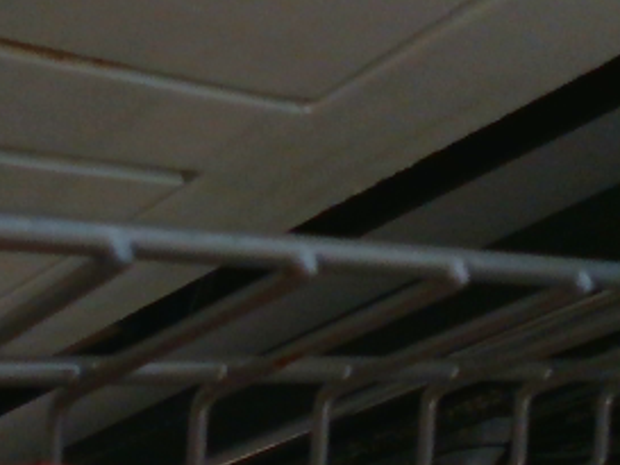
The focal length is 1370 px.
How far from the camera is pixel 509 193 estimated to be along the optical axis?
17.43 inches

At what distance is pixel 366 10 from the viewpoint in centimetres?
31.5

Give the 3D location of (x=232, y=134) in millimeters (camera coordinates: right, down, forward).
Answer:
(-20, -26, 366)

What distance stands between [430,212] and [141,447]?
0.692ft

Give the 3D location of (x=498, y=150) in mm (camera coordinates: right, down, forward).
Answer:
(57, -25, 430)

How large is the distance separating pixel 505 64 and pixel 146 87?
98 mm

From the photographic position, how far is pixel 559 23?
348 mm

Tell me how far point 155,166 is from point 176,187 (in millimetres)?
19

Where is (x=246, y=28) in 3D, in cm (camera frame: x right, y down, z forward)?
(-1.4, -4.6, 30.8)

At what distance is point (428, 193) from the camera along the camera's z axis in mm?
449

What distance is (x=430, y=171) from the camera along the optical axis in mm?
442

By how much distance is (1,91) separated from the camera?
0.31 m

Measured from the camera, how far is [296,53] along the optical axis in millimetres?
328

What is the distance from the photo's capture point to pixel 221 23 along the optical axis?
0.992ft

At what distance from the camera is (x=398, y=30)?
329mm
